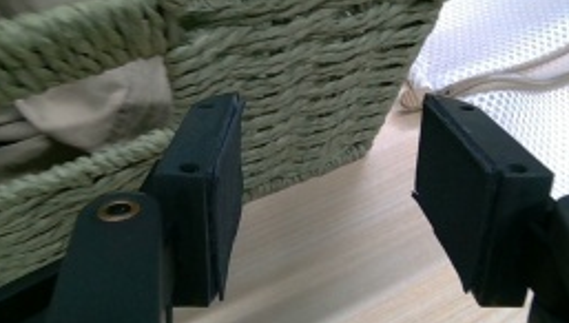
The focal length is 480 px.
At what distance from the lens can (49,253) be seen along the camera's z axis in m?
0.158

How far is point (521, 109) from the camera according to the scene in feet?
0.754

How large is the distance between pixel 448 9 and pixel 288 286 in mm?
181

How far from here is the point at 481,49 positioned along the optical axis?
24.5cm

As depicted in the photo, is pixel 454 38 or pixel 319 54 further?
pixel 454 38

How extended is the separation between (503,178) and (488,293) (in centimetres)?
2.1

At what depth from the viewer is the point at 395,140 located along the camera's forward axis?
229mm

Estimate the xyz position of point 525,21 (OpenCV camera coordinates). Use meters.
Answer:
(0.132, -0.077, 0.253)

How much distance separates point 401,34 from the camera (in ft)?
0.503

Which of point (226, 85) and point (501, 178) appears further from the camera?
point (226, 85)

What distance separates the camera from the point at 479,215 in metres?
0.081

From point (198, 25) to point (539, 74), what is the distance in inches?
8.00

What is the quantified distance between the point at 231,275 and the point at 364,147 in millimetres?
81

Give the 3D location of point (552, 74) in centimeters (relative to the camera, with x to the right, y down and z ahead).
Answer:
(14.1, -4.6, 24.6)

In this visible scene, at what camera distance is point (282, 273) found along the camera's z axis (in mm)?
194

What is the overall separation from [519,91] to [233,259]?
160 millimetres

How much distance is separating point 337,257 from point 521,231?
0.405ft

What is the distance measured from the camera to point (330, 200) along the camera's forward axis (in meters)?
0.211

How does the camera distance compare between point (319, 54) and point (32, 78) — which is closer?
point (32, 78)

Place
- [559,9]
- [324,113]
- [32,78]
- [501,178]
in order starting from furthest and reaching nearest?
[559,9]
[324,113]
[32,78]
[501,178]

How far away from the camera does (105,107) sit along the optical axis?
166 mm

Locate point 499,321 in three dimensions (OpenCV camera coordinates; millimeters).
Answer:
(85, 63, 191)

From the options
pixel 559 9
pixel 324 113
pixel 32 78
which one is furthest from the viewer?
pixel 559 9
